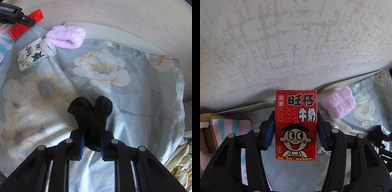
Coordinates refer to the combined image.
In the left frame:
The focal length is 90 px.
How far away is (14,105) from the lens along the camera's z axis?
117 mm

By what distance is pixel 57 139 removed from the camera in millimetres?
110

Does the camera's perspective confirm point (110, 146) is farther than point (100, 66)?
No

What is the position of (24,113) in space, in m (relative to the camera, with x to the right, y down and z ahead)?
(-0.120, 0.029, 0.115)

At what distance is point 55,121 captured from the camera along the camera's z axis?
0.12 m

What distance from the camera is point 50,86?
5.37 inches

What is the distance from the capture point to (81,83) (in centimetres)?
14.2

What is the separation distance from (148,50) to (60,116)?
23.6 centimetres

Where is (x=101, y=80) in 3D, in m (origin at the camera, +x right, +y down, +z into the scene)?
(0.009, -0.025, 0.147)

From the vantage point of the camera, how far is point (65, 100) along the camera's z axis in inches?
5.18

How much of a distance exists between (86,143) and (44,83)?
11.7 centimetres

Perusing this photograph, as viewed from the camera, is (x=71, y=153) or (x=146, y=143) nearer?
(x=71, y=153)

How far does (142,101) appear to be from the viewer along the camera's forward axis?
0.467 ft

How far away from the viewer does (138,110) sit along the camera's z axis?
0.447 feet

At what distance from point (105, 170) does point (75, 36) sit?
235mm

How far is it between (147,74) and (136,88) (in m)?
0.05

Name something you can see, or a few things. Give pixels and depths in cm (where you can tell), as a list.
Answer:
- clear tape roll (49, 47)
- white tissue pack (32, 57)
- floral cloth (135, 103): 14.0 cm
- clear plastic cup (15, 93)
- pink fluffy wristband (66, 37): 14.3 cm
